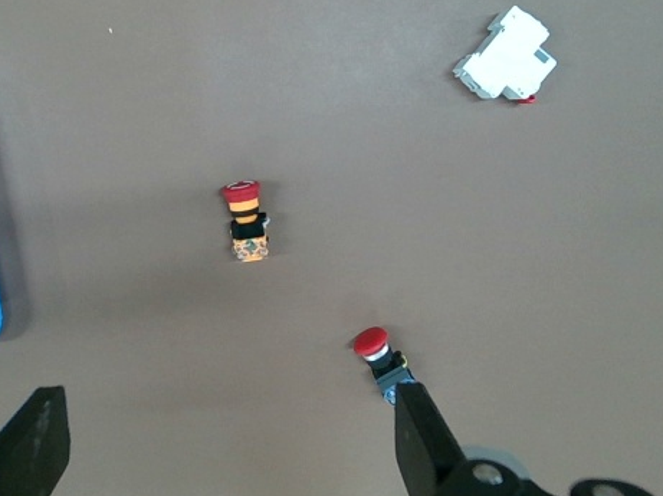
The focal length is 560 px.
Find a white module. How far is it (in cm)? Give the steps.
Location: (506, 53)
Edges: (481, 99), (543, 23)
Span in the image = sqrt((543 - 481)**2 + (99 - 23)**2) = 98 px
Physical span ~ 8.6 cm
Depth = focal length * physical span / span in the image = 560 * 8.6 / 98 = 49.1 cm
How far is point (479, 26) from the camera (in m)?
0.543
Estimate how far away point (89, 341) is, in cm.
60.4
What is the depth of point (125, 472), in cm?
62.6
